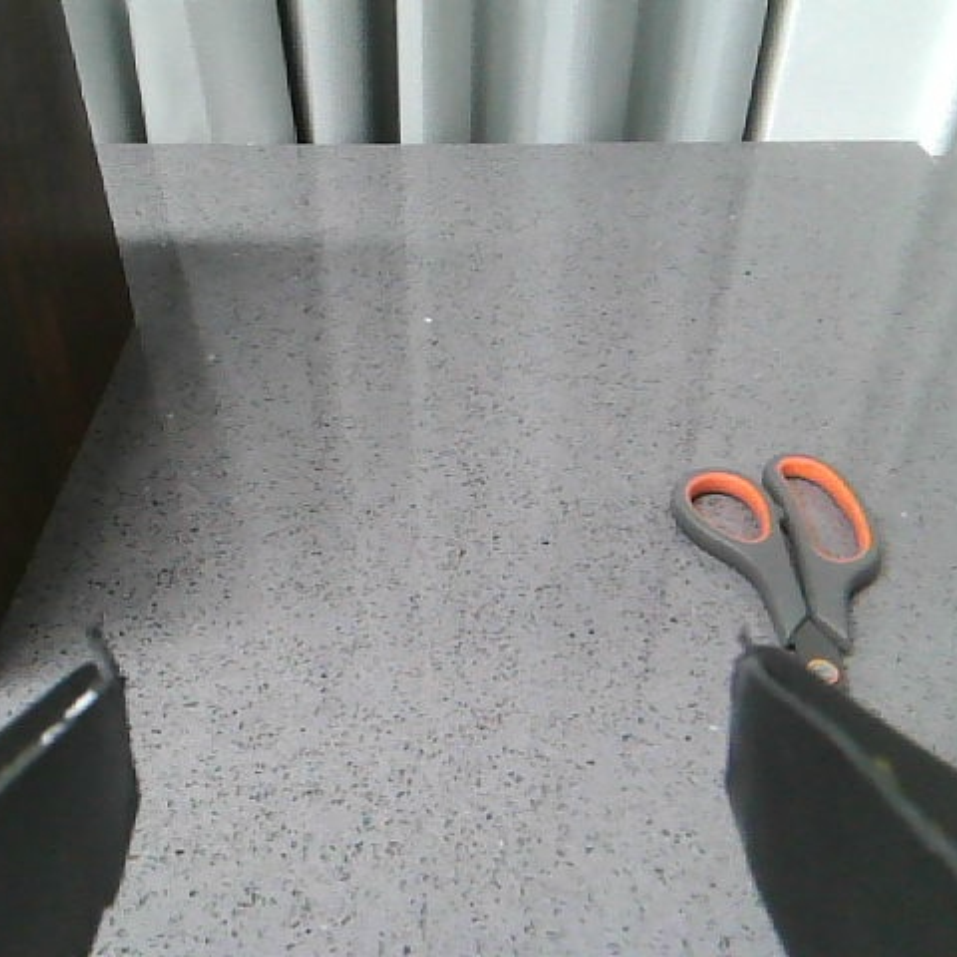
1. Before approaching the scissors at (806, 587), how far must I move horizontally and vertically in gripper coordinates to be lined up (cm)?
right 14.5cm, down 10.5cm
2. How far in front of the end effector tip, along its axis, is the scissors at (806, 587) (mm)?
229mm
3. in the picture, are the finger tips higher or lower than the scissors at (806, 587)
lower
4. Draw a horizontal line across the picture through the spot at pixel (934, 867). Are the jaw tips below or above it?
above
